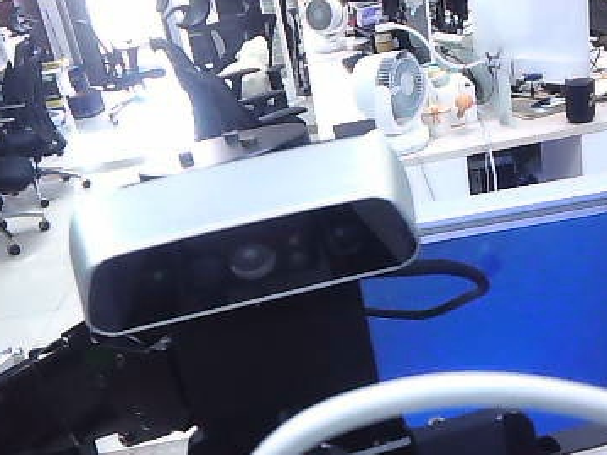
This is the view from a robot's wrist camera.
The spot at pixel (486, 88) has a depth from the camera of 2.4 m.
The spot at pixel (188, 16) lies at roughly 3.9 m from the camera.
From the camera's viewpoint, the farther of the spot at pixel (606, 273) and the spot at pixel (208, 242) is the spot at pixel (606, 273).
The range offset of the spot at pixel (372, 16) beyond the spot at pixel (567, 120) is 1.4 m.
From the lens, the spot at pixel (49, 401) is about 0.5 m away.
